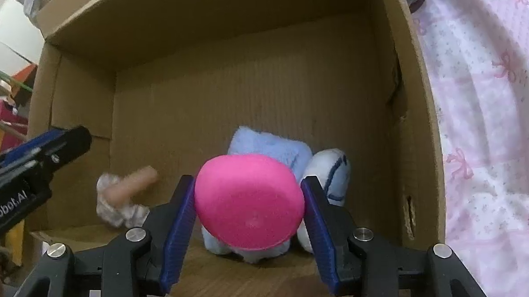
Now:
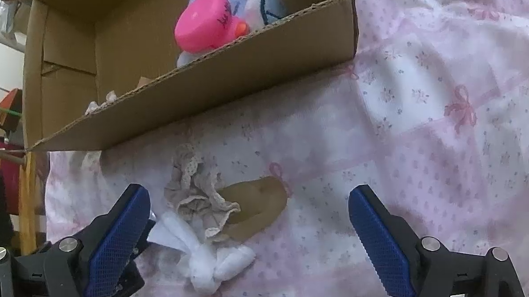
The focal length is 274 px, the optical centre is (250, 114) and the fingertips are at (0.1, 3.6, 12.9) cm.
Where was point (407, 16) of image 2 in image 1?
[470, 208]
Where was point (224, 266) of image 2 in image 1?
out of view
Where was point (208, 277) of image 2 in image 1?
out of view
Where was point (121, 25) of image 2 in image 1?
[145, 94]
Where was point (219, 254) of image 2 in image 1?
out of view
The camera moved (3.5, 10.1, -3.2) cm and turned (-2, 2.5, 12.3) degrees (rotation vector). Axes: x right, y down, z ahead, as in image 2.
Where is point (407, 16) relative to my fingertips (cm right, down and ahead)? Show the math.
Match in image 1: (470, 208)
Lens distortion: too large to triangulate
Depth ~ 17.5 cm
Right of the camera ~ 12.0 cm
Down from the camera ~ -7.5 cm
From the fingertips = (right, down, depth) - fingertips = (12.0, -7.5, 17.5) - (0.1, 3.6, 12.9) = (11.9, -11.1, 4.6) cm
Is that point where the fingertips would close? no
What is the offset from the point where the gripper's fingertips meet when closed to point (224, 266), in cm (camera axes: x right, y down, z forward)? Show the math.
Match in image 1: out of view, so can't triangulate
Depth ~ 15.7 cm
Right of the camera ~ -1.7 cm
Down from the camera ~ 9.8 cm
From the fingertips = (right, down, depth) - fingertips = (-1.7, 9.8, 15.7) - (0.1, 3.6, 12.9) = (-1.8, 6.2, 2.8) cm
Is that point where the fingertips would close? no
